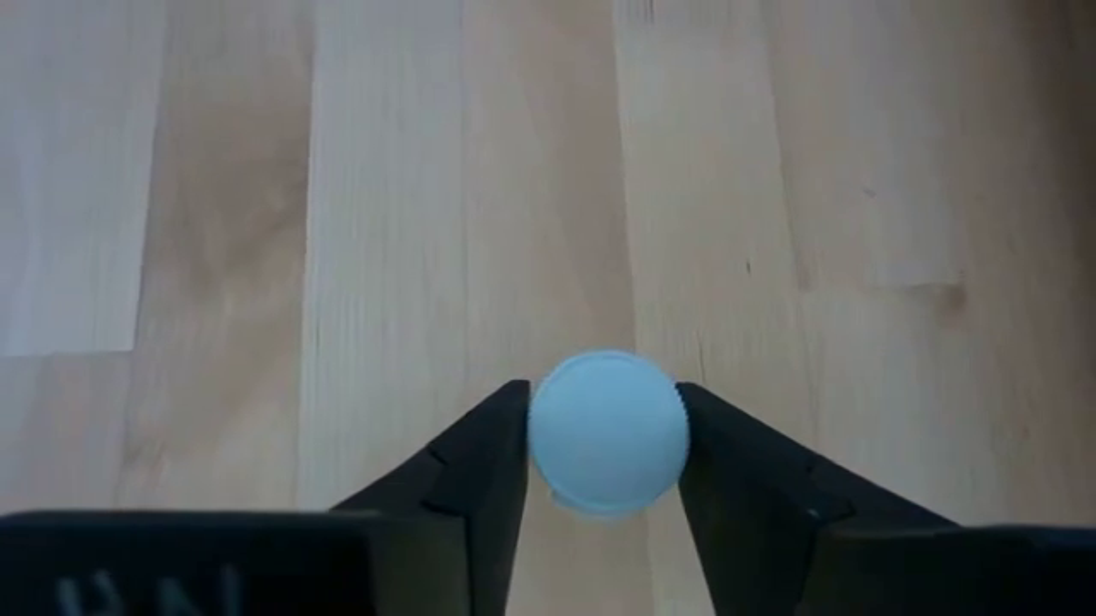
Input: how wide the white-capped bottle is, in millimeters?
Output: 26 mm
